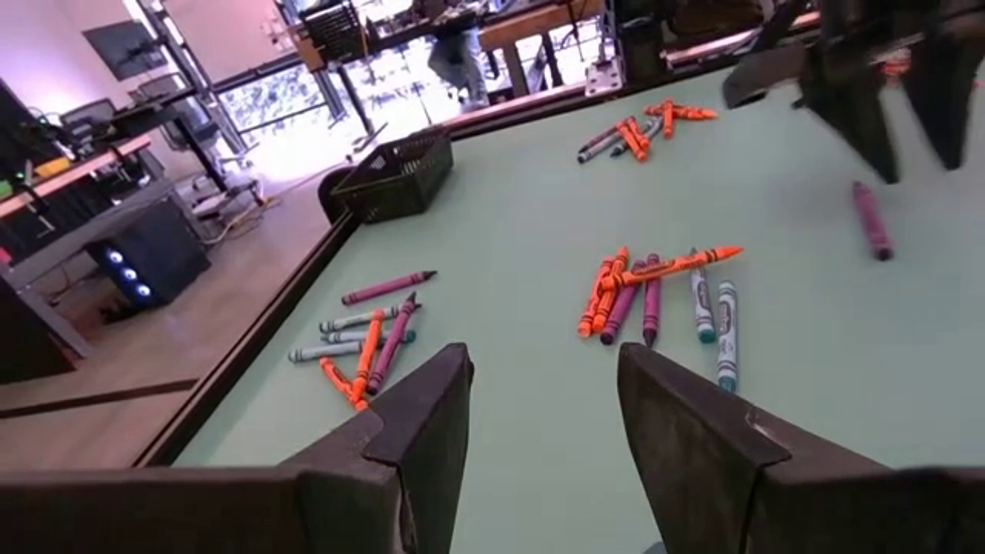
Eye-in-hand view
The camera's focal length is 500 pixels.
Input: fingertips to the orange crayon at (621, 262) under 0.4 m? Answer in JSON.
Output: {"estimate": true}
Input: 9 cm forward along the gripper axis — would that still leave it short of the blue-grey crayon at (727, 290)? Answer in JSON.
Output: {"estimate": true}
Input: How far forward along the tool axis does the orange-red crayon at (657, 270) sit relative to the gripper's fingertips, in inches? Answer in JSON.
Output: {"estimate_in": 8.5}
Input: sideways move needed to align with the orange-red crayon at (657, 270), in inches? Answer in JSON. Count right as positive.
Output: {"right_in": 3.7}
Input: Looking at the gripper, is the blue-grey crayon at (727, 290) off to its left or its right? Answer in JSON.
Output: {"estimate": "right"}
